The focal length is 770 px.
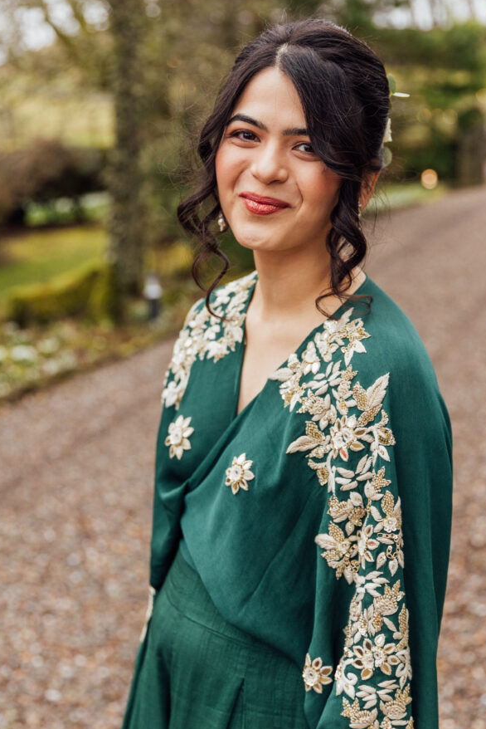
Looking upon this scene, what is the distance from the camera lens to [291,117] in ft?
4.83

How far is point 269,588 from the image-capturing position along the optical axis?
1.53 m

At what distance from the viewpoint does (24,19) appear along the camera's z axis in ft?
32.8

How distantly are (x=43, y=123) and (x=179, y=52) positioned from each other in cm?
322

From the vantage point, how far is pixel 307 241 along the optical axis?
5.19 feet

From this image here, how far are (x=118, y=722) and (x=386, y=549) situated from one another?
2.62 meters

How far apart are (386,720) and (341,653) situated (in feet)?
0.47

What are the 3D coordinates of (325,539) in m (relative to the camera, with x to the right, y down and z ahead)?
(0.15, 0.33, 1.44)

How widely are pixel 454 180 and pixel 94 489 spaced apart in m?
18.1

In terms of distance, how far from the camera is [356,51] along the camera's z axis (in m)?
1.50

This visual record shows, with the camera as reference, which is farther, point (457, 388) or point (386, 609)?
point (457, 388)

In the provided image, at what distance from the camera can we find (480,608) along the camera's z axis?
4.07 meters

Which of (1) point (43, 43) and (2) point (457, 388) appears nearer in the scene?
(2) point (457, 388)

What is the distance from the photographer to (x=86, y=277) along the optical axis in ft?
34.9

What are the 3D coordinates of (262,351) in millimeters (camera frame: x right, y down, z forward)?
(44, -29, 1736)

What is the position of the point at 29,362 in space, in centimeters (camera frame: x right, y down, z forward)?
(-237, -2, 861)

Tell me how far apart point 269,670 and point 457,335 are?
775 centimetres

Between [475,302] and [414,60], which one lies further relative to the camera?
[414,60]

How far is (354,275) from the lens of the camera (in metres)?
1.63

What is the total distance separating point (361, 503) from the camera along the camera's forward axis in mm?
1429

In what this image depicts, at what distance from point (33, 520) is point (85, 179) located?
14.2 metres

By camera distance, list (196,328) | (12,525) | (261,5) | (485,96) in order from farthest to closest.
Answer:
(485,96) → (261,5) → (12,525) → (196,328)

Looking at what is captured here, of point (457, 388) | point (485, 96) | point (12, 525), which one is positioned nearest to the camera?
point (12, 525)
